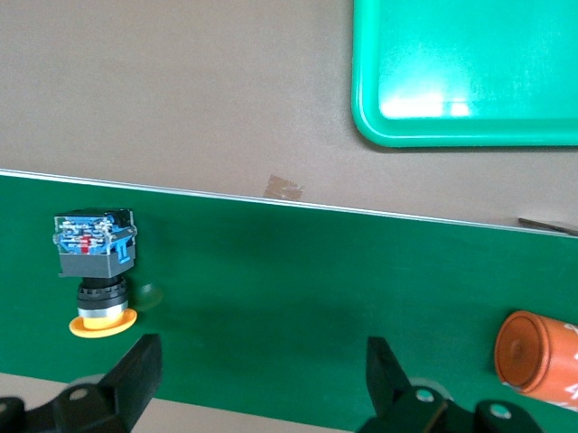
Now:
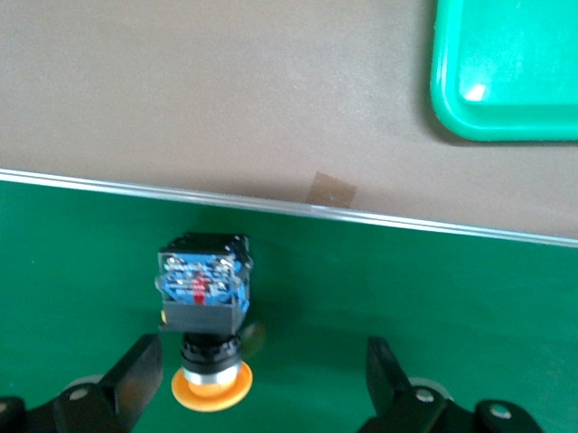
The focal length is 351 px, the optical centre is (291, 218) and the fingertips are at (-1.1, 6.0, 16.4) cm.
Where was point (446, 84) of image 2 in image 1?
[363, 103]
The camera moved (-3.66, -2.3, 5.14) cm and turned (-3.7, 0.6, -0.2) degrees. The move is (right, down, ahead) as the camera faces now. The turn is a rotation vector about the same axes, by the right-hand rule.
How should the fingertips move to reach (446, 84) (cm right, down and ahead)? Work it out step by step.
Match in image 1: (363, 103)
Lens distortion: small
With the camera's turn undone = (363, 103) rotated by (3.7, -0.6, 0.2) degrees = (361, 78)
Disparity in x = 361 - 446 = -85 px
Pixels from centre = 361 - 291 = 70 px
Depth = (focal length · move right - pixels from centre · move ahead) / disparity = (351 · (-3.66) - 70 · 5.14) / (-85) = (-1284.66 - 359.8) / (-85) = -1644.46 / (-85) = 19.3 cm
Right of the camera = (x - centre x) · depth / focal length = (446 - 291) · 19.3 / 351 = 8.5 cm
Down from the camera = (y - centre y) · depth / focal length = (84 - 218) · 19.3 / 351 = -7.4 cm
From the fingertips = (right, down, depth) - fingertips = (8.5, -7.4, 19.3) - (-1.1, 6.0, 16.4) = (9.6, -13.4, 2.9) cm
Between the fingers? no
